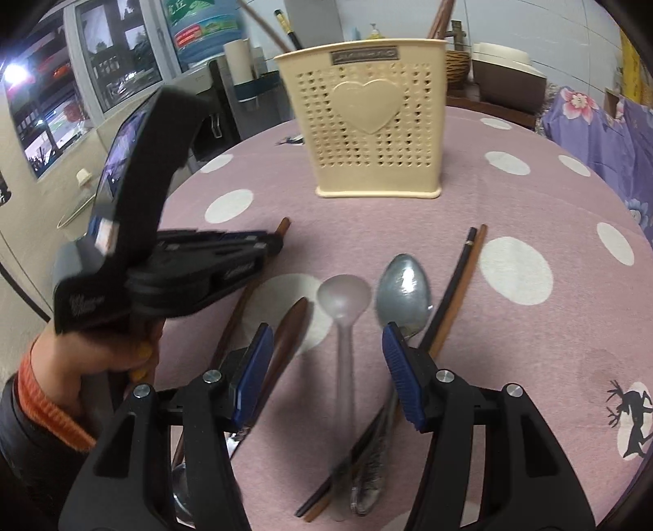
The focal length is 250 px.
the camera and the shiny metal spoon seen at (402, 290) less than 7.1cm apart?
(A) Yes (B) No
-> (B) No
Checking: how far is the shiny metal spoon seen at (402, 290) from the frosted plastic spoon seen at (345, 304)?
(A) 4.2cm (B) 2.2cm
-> (A) 4.2cm
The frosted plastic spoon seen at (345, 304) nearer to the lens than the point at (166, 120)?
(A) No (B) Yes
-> (A) No
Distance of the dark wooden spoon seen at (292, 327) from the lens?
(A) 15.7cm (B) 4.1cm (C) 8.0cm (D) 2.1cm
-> (A) 15.7cm
